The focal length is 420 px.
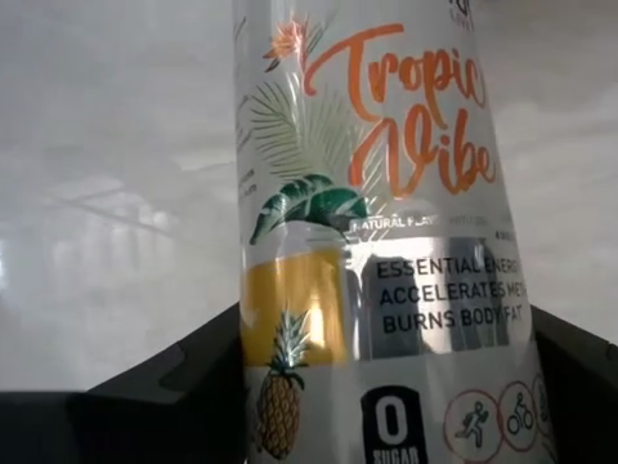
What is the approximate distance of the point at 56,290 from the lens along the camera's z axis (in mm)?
154

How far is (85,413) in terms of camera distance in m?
0.040

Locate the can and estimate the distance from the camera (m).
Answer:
(370, 193), 0.069 m

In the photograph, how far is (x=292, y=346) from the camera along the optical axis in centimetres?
6.8

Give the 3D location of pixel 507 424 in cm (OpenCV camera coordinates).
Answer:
(3.1, 3.0, 6.2)

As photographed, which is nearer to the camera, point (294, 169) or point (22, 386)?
point (294, 169)

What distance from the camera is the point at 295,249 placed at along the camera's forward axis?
0.230 feet

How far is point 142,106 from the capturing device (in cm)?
15.8

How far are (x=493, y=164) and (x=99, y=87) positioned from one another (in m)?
0.148

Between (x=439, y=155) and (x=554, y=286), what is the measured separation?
8.7cm

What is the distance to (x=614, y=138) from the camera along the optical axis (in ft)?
0.429

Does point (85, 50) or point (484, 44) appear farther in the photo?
point (85, 50)

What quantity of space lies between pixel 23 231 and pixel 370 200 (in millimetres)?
146

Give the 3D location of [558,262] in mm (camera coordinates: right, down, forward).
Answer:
(81, 10, 129)

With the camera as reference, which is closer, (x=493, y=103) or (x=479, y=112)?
(x=479, y=112)

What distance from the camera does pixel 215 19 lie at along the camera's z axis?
0.517 feet

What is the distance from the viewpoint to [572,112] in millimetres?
134

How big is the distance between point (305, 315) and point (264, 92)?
0.042 m
